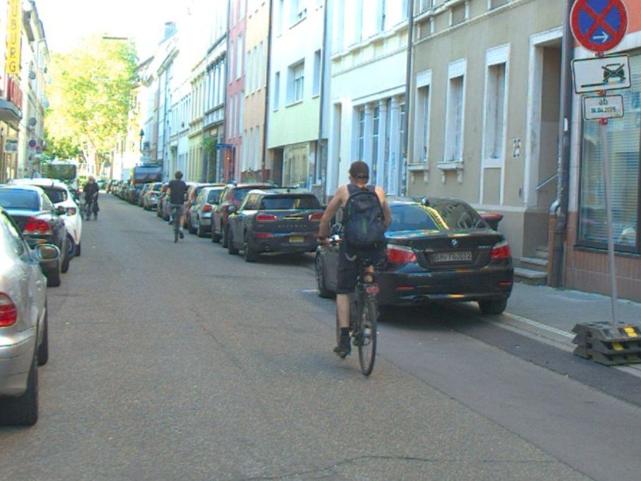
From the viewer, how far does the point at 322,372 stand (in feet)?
35.6

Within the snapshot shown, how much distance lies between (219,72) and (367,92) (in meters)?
37.6

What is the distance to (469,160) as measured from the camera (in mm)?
24730

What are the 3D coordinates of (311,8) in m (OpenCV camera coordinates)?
(-0.30, -7.35, 41.36)

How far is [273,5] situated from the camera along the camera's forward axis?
49.5 metres

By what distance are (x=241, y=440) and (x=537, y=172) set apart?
14390 millimetres

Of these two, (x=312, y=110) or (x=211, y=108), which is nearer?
(x=312, y=110)

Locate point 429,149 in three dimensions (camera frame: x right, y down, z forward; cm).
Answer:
(240, -193, 2755)

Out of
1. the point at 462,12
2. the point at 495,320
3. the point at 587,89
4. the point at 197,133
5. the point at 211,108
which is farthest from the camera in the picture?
the point at 197,133

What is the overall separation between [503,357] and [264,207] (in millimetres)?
13565

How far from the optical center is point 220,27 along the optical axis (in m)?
70.3

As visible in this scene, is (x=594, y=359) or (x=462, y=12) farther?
(x=462, y=12)

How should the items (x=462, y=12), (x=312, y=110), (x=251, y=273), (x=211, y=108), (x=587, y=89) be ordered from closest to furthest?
(x=587, y=89), (x=251, y=273), (x=462, y=12), (x=312, y=110), (x=211, y=108)

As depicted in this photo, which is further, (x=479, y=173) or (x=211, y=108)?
(x=211, y=108)

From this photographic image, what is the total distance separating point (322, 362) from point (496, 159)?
12.2m

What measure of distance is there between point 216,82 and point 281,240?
154ft

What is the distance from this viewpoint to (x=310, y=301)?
17752mm

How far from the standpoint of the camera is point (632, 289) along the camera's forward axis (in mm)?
17280

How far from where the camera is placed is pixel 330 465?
7.02 metres

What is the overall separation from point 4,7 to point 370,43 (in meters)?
36.0

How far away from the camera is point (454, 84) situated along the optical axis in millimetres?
26032

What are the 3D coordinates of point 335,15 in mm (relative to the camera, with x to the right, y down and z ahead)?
(476, -6592, 38178)

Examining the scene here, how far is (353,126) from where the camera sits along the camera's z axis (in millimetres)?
35519
